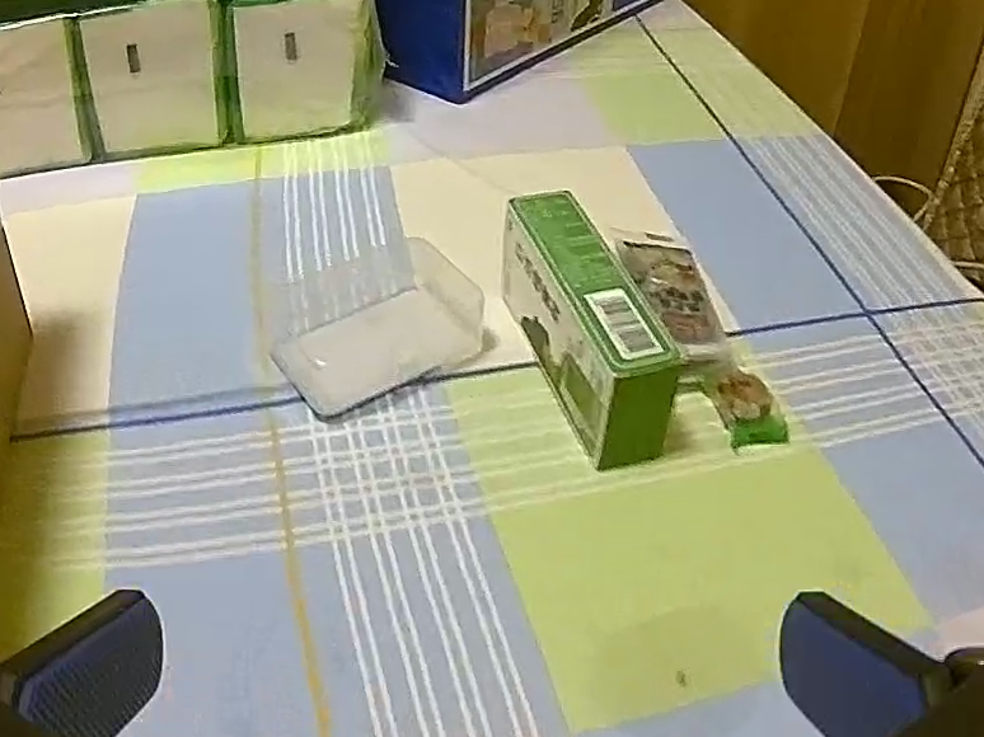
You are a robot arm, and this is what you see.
[INFO] real length of the small green carton seen at (608, 357): 5.0 in
[INFO] the small green carton seen at (608, 357) depth value: 13.7 in
